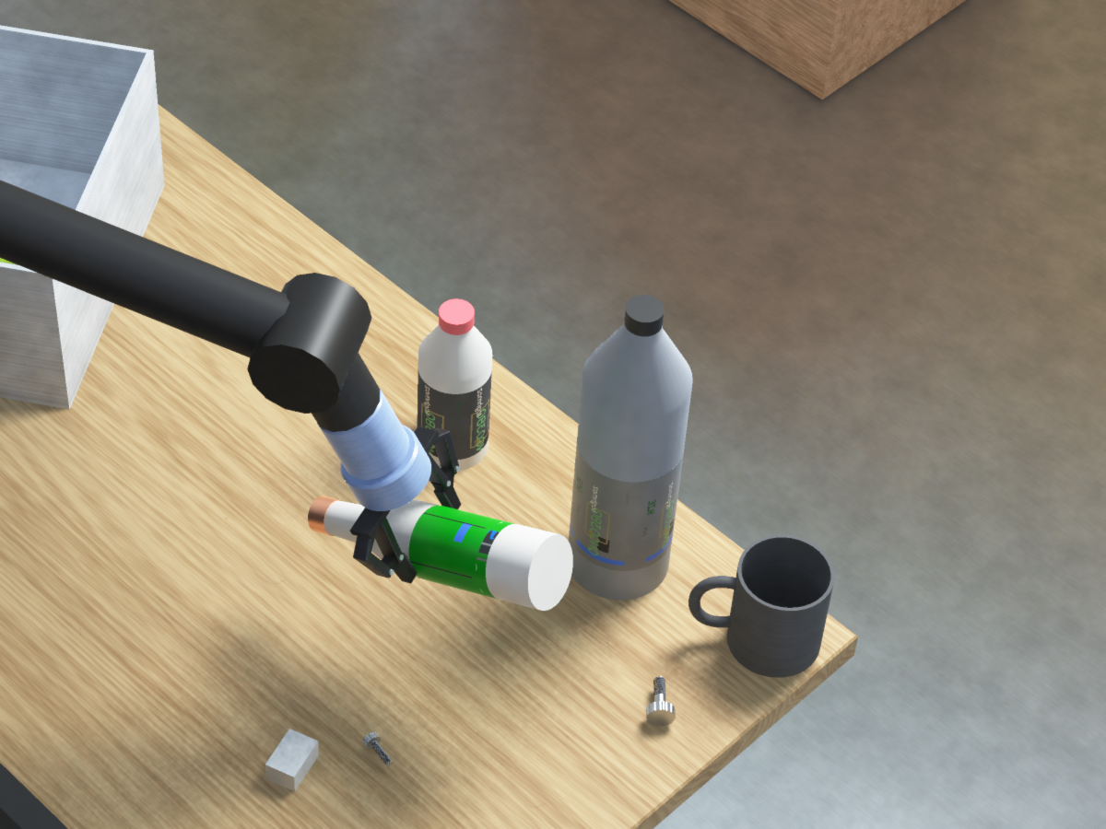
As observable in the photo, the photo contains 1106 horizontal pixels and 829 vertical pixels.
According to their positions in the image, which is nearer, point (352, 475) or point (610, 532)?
point (352, 475)

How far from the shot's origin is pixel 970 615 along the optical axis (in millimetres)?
3154

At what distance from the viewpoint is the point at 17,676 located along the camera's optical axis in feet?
7.096

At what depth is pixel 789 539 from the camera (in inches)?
85.97

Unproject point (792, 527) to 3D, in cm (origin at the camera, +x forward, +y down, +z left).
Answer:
(323.2, 13.8, -29.3)

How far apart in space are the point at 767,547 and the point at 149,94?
2.400ft

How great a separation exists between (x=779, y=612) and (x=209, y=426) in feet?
1.825

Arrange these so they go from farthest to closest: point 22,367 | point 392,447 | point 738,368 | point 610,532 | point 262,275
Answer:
point 738,368, point 262,275, point 22,367, point 610,532, point 392,447

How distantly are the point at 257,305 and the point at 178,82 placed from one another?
1.887 m

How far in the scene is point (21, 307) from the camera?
7.448 feet

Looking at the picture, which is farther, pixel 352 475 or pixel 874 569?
pixel 874 569

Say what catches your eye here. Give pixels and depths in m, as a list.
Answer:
- bolt [660, 706]: 2.146 m
- block [291, 760]: 2.097 m

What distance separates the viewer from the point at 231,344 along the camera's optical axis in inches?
75.25

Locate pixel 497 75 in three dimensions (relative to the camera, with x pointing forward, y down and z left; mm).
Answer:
(3766, -484, 79)

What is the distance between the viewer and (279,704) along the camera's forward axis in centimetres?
215.7

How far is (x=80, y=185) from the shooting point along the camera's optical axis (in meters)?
2.548

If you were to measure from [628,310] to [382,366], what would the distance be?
43.1 cm

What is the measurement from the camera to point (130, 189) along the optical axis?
243.6cm
